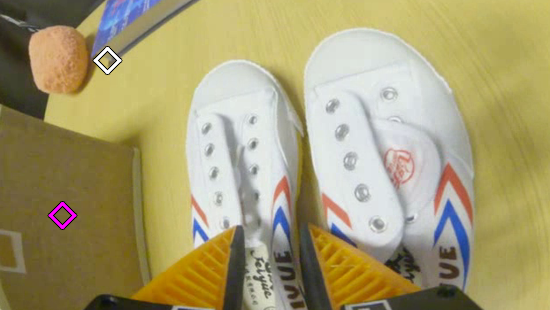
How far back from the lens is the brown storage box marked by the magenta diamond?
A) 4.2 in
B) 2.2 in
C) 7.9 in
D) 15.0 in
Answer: C
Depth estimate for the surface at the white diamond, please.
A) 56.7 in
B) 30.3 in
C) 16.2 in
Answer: C
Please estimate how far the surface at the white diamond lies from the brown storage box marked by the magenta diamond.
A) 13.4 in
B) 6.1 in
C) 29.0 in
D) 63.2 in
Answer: A
